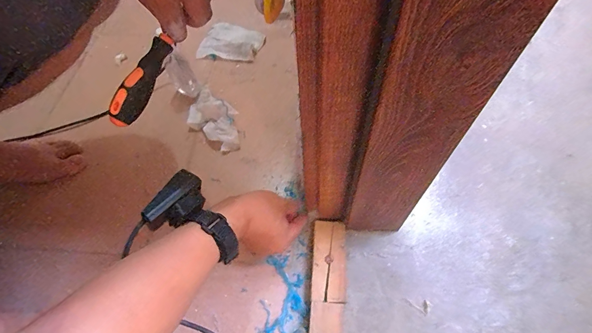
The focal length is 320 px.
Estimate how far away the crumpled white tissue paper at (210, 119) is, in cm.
56.4
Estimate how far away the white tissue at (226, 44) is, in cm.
69.0
